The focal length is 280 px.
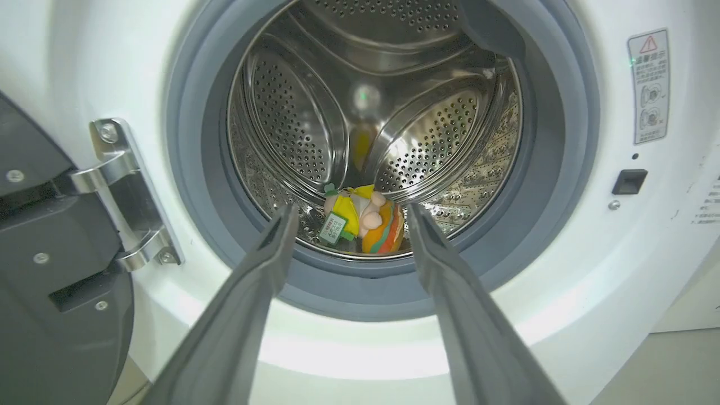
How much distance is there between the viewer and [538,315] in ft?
0.97

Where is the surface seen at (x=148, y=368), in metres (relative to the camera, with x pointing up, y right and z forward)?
(-0.217, -0.261, 0.336)

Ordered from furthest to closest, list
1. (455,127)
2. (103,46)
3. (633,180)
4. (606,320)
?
(455,127), (606,320), (633,180), (103,46)

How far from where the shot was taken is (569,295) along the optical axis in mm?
279

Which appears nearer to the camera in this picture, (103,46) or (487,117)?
(103,46)

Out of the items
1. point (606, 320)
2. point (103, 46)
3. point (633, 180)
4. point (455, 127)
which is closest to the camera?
point (103, 46)

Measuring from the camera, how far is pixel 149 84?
0.634ft

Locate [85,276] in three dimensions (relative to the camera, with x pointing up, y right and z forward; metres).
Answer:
(-0.060, -0.201, 0.197)

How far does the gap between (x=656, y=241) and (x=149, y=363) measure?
557 millimetres

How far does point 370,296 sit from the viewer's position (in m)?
0.31

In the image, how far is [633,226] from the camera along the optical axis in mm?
239

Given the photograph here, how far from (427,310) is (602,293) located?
17.1 centimetres

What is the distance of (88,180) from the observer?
0.19 meters

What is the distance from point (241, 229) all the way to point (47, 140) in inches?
6.20

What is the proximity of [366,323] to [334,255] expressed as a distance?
10.0 cm

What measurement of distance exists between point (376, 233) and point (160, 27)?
1.321ft

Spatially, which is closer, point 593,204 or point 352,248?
point 593,204

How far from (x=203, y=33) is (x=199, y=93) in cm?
3.9

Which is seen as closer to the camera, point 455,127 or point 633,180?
point 633,180

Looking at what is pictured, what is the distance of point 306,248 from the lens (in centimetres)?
37.0

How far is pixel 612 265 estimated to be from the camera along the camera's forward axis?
25.5cm

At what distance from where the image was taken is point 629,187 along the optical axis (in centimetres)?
22.0

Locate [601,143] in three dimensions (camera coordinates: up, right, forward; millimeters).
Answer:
(41, 189, 206)
